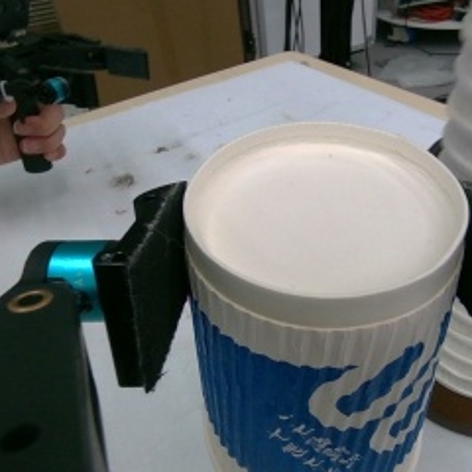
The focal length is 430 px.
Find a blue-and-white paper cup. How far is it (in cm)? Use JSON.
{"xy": [321, 325], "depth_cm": 7.6}
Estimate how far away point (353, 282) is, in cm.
7.9
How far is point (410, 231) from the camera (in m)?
0.088
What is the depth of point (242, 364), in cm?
8.7
